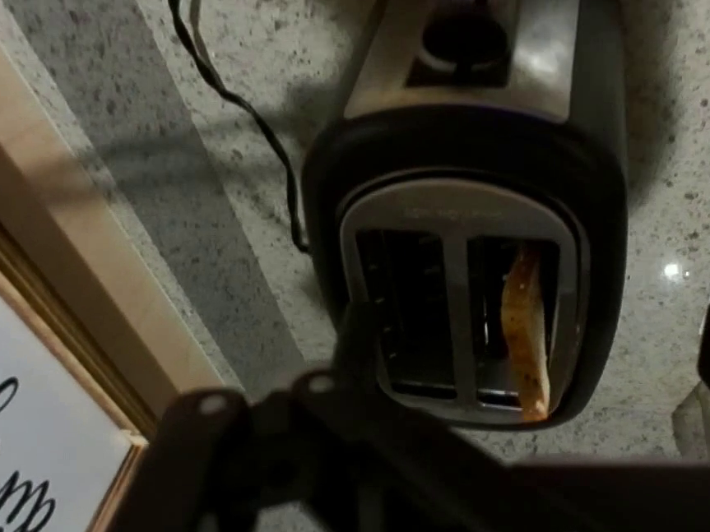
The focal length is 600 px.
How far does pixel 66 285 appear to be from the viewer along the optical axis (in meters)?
0.418

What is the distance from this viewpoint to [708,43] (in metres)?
0.351

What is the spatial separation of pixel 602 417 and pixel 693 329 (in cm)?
18.2

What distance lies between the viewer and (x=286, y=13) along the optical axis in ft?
1.365

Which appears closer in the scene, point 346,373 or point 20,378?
point 346,373

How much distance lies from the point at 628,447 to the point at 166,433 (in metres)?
0.708

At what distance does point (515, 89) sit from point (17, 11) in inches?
11.13

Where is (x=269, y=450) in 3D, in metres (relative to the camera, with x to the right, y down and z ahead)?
(-0.015, 0.034, 0.115)

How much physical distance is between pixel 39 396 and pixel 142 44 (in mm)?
246

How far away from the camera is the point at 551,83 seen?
23.5cm

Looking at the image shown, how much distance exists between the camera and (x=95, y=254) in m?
0.448

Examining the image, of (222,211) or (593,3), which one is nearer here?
(593,3)

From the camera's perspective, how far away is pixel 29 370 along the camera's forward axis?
389 mm

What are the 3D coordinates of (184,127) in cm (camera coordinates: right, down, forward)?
(-13.4, -11.0, 49.7)

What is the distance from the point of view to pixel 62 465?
427mm

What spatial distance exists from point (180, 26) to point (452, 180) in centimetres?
29.2

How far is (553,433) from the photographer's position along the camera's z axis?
0.699 meters

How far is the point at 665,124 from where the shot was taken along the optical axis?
0.395 meters

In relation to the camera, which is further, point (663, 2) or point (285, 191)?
point (285, 191)

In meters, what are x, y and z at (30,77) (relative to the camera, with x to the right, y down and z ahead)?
(-0.189, -0.111, 0.378)

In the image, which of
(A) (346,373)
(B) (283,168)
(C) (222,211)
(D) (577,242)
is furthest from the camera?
(C) (222,211)

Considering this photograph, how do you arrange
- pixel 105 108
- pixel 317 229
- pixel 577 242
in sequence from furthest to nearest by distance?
pixel 105 108, pixel 317 229, pixel 577 242
